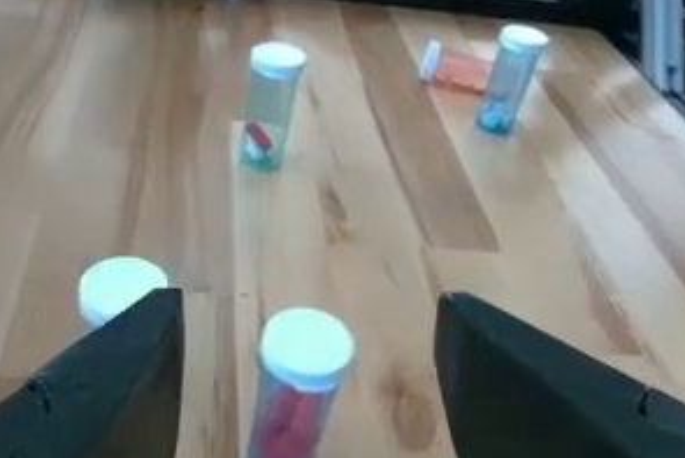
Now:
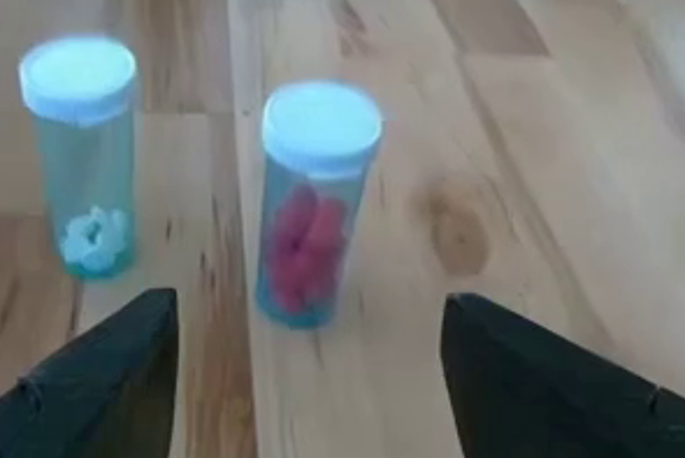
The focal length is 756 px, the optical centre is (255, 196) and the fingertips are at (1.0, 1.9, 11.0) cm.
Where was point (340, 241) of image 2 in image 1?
[317, 427]
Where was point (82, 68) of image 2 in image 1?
[120, 287]
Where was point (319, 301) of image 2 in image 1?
out of view
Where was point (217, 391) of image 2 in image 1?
out of view
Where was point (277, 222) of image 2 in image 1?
[267, 409]
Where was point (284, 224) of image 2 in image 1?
[272, 411]
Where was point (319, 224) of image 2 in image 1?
[300, 412]
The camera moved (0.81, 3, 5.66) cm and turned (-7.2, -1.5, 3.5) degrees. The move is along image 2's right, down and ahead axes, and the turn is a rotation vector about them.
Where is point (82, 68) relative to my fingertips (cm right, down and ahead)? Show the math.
Match in image 1: (120, 287)
Lens distortion: small
Corrected for the turn = (120, 287) rotated by (7.2, 1.5, -3.5) degrees = (144, 199)
Disparity in y = 199 - 68 = 131 px
Pixels from centre = 199 - 196 = 3 px
Depth = (focal length · move down - pixels from centre · move ahead) / disparity = (756 · 3 - 3 · 5.66) / 131 = (2268 - 16.98) / 131 = 2251.02 / 131 = 17.2 cm
Right of the camera = (x - centre x) · depth / focal length = (82 - 255) · 17.2 / 756 = -3.9 cm
Down from the camera = (y - centre y) · depth / focal length = (68 - 196) · 17.2 / 756 = -2.9 cm
Offset = (right, down, depth) - fingertips = (-3.9, -2.9, 17.2) - (1.0, 1.9, 11.0) = (-4.9, -4.8, 6.2) cm
Would closing now pinch that exact spot? no
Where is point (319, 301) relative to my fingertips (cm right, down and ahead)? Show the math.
Match in image 1: out of view, so can't triangulate
Depth ≈ 19.3 cm
Right of the camera = (x - centre x) · depth / focal length = (319 - 255) · 19.3 / 756 = 1.6 cm
Down from the camera = (y - centre y) · depth / focal length = (301 - 196) · 19.3 / 756 = 2.7 cm
Offset = (right, down, depth) - fingertips = (1.6, 2.7, 19.3) - (1.0, 1.9, 11.0) = (0.6, 0.8, 8.3) cm
Would closing now pinch that exact spot? no
